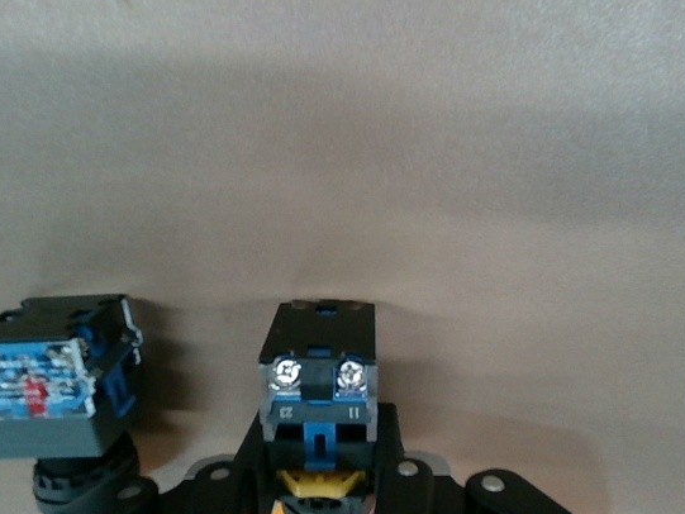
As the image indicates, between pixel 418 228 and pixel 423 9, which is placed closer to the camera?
pixel 423 9

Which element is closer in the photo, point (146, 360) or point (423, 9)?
point (423, 9)

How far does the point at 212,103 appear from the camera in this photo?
13.3 centimetres

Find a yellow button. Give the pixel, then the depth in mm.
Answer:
(319, 485), 131 mm

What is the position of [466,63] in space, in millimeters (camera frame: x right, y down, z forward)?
(32, -50, 125)

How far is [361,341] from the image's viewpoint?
13.2 centimetres

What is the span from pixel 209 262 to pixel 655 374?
0.480ft

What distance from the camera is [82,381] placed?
0.455 ft

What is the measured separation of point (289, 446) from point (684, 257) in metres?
0.126

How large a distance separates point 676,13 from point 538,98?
0.123 feet

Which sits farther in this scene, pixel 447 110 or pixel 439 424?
pixel 439 424

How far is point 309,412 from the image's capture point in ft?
0.417

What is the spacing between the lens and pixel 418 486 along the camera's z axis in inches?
4.38

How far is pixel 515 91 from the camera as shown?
0.127m

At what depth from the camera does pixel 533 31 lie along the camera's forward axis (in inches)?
4.76

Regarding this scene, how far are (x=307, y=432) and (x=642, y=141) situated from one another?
11.9 cm

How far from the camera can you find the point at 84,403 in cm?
14.0

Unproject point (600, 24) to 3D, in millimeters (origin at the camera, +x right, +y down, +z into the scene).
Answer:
(65, -59, 119)
